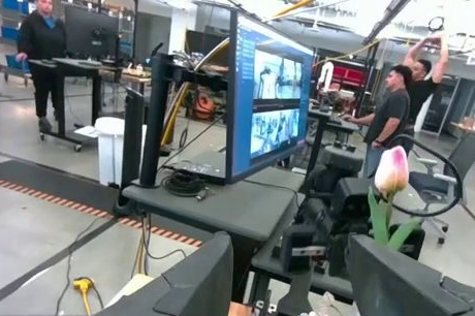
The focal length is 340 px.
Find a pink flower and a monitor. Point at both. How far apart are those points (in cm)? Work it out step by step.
Pink flower: pixel (390, 179), depth ~ 33.5 cm
Monitor: pixel (270, 58), depth ~ 98.4 cm
Offset across the image ~ 39.0 cm
Depth offset = 98.4 - 33.5 = 64.9 cm
Distance = sqrt(offset across the image**2 + depth offset**2) = sqrt(39.0**2 + 64.9**2) = 75.7 cm
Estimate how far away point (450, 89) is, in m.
5.143
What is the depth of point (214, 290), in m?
0.081
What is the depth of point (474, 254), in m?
3.243
